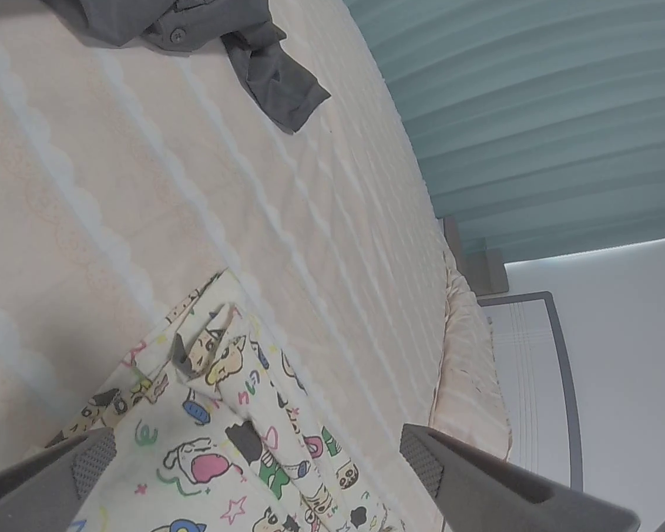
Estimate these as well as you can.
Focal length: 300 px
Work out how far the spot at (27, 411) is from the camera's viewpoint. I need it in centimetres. 8.6 cm
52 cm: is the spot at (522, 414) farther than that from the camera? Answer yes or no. yes
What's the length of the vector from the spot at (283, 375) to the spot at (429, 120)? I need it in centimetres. 147.1 cm
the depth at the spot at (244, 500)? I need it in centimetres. 17.8 cm
